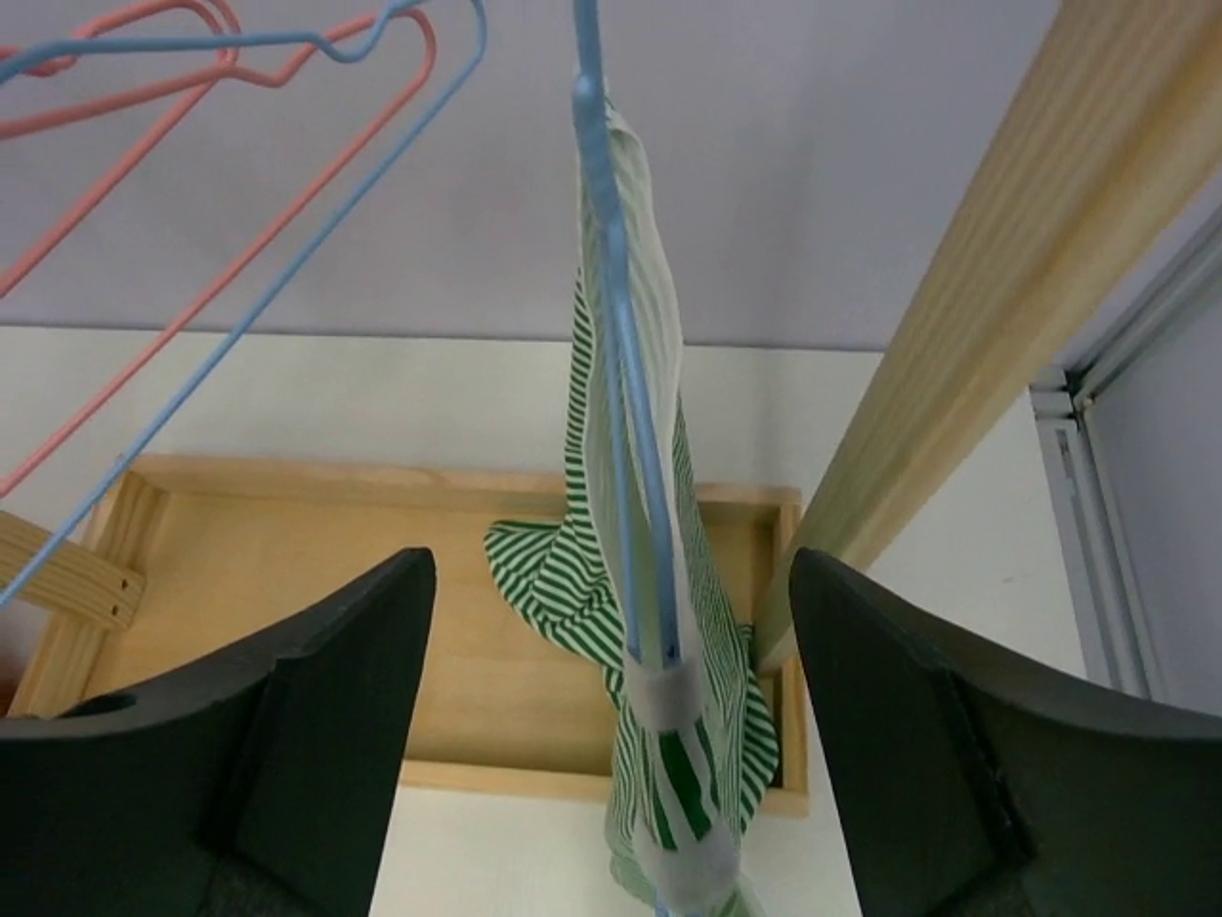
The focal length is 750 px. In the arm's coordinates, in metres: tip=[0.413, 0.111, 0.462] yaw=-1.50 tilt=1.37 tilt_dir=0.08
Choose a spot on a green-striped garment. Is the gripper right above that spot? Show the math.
Green-striped garment: pixel (694, 765)
Where the gripper would land: (644, 787)
Error right in the picture ≈ 0.015 m
Error up in the picture ≈ -0.036 m (measured in the arm's xy plane; from this camera angle, the point appears above the landing spot)
Picture right, in the arm's axes = (cos(yaw), sin(yaw)) = (cos(-1.50), sin(-1.50)) = (0.071, -0.997)
Picture up, in the arm's axes = (-sin(yaw), cos(yaw)) = (0.997, 0.071)
Move = error right × picture right + error up × picture up = 0.015 × (0.071, -0.997) + (-0.036) × (0.997, 0.071) = (-0.035, -0.018) m
Goal = tip + move = (0.413, 0.111) + (-0.035, -0.018) = (0.378, 0.093) m
Length of the move = √((-0.035)² + (-0.018)²) = 0.039 m
Lined up (within 0.02 m)? 0.039 ≥ 0.02, so no
